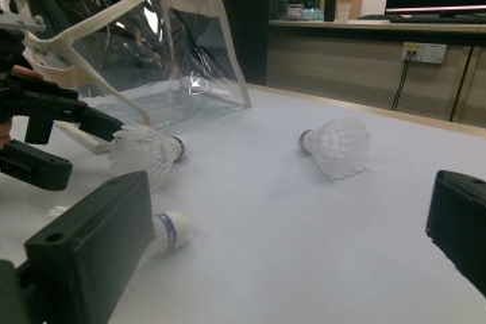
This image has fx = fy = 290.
Operator: To pick up the white shuttlecock seen at (335, 143), how wide is it across, in millimetres?
Robot: 61 mm.
